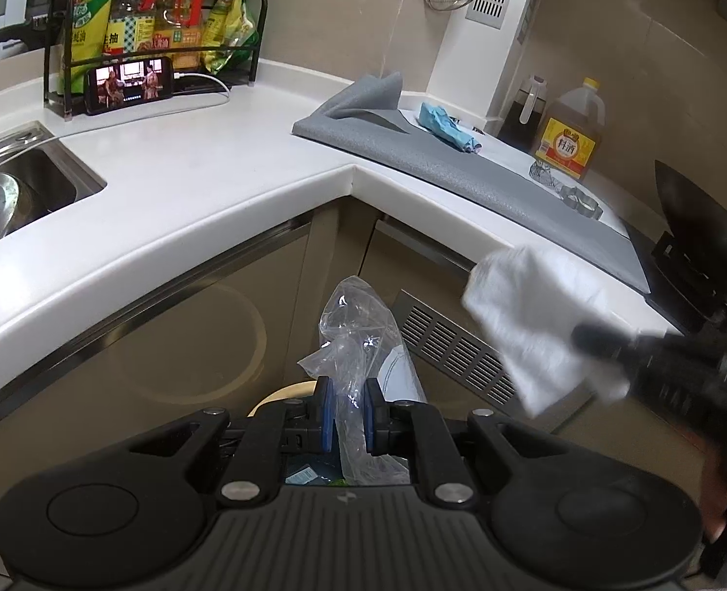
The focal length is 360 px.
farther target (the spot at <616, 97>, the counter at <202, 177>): the spot at <616, 97>
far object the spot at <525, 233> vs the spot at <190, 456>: the spot at <525, 233>
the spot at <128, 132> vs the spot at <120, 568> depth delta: 0.324 metres
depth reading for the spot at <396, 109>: 0.605 metres
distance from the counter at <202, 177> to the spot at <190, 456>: 0.296 metres
